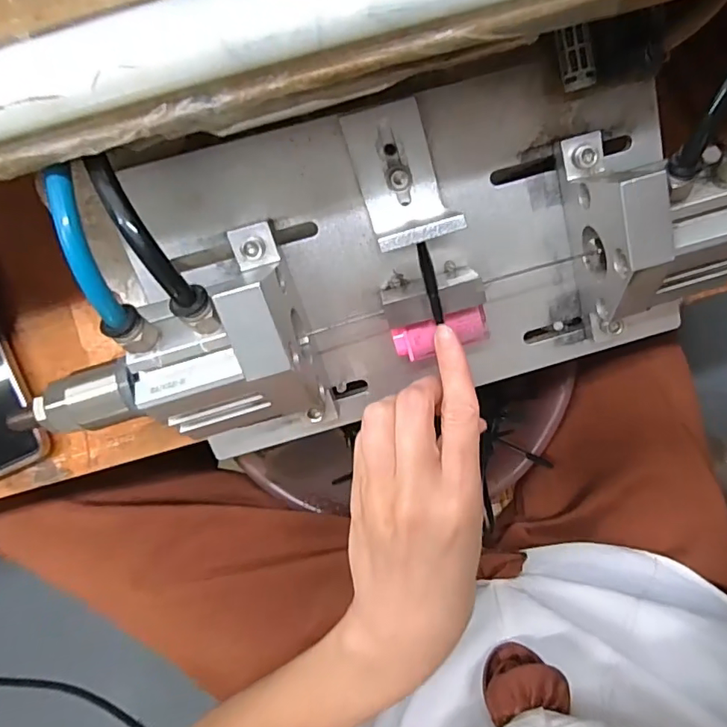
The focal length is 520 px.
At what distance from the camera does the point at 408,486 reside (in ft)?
0.732

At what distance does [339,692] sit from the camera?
262mm

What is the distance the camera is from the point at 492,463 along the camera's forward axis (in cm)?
48.8

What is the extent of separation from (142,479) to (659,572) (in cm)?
40.6

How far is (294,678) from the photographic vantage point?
0.283 metres

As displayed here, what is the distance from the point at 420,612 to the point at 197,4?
0.239 meters

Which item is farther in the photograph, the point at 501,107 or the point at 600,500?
the point at 600,500

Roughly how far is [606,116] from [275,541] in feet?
1.313

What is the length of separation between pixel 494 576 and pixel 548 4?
13.76 inches

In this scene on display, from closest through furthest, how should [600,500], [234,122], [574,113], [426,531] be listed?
[234,122] < [426,531] < [574,113] < [600,500]

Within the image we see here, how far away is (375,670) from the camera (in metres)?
0.250

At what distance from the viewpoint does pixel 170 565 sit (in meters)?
0.420

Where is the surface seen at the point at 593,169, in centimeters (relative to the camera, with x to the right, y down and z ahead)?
(11.5, -9.7, 23.9)

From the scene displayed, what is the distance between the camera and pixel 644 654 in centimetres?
33.2

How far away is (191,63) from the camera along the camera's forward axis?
0.163 m

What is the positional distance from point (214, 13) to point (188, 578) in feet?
1.260

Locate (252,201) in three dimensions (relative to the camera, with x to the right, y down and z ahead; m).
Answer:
(-0.052, -0.080, 0.259)

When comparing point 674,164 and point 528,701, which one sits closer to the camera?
point 674,164

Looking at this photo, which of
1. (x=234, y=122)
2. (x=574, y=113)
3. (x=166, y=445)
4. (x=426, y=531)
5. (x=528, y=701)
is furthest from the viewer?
(x=166, y=445)

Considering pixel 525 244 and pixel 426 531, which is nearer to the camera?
pixel 426 531

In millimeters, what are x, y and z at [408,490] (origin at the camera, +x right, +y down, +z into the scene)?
(21, 53, 222)

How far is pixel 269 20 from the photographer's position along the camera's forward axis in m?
0.158

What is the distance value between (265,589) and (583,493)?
0.277m
